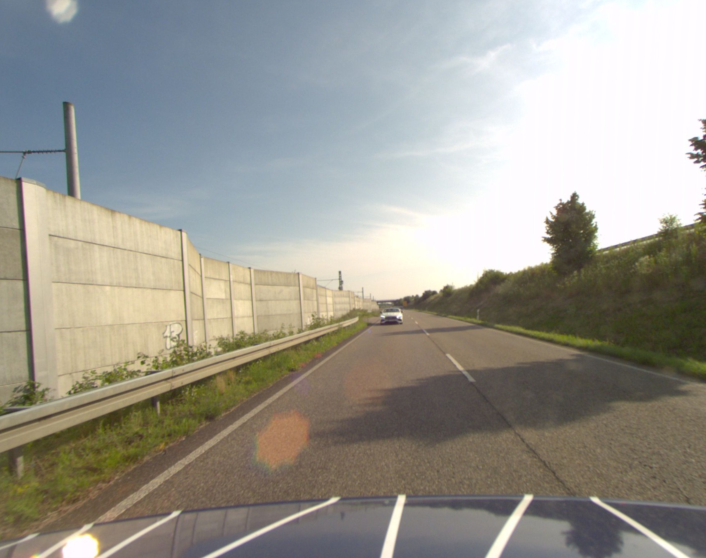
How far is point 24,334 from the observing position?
8.32 m

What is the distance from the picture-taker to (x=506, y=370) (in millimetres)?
8464

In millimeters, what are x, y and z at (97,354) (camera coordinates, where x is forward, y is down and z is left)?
(9858, 1859, 6016)

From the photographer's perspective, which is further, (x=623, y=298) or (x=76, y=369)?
(x=623, y=298)

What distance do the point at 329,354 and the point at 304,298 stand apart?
53.4ft

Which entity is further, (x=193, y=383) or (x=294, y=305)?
(x=294, y=305)

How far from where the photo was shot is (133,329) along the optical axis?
11.1 meters

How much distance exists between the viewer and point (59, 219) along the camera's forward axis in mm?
9334

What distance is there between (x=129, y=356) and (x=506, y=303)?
3044cm

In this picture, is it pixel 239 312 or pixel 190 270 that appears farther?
pixel 239 312

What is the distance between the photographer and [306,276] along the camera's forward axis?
30.6 metres

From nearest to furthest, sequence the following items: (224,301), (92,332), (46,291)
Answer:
1. (46,291)
2. (92,332)
3. (224,301)

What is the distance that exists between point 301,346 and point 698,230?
18.8 m

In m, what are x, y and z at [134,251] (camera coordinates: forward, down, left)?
(11.47, -0.69, 5.93)

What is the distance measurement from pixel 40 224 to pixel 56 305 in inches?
66.6

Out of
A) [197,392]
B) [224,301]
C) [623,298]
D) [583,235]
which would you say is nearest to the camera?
[197,392]

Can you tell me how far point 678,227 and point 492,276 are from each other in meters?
28.5

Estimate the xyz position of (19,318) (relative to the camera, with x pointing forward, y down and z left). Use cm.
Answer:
(828, 83, 642)

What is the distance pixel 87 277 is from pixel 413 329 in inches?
716

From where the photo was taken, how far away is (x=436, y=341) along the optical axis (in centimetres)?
1564

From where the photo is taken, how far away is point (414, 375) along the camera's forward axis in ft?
28.4

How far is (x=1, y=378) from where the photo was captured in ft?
26.0

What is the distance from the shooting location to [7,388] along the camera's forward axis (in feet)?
26.1
